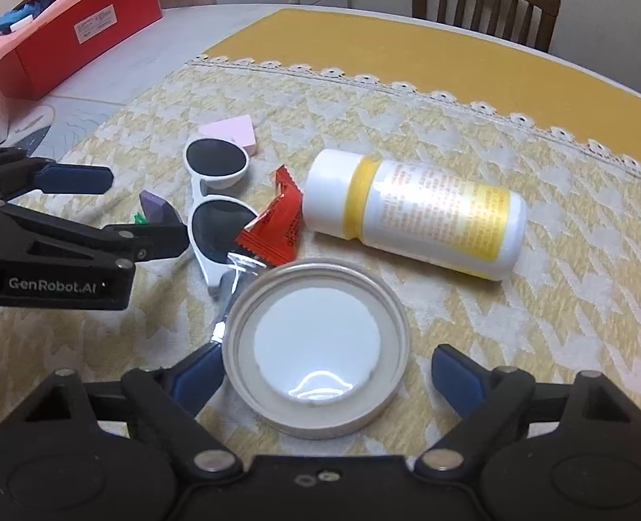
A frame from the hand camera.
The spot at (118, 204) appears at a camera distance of 0.25 metres.
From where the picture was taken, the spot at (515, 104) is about 0.29 metres away.
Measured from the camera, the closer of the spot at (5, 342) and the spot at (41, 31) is the spot at (5, 342).
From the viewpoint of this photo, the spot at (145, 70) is 0.40 metres away.
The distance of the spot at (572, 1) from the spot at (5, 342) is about 1.25 metres.
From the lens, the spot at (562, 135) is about 0.26 metres away.
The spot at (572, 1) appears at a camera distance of 0.69 metres.
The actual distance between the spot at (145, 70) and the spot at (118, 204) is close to 0.26 metres.
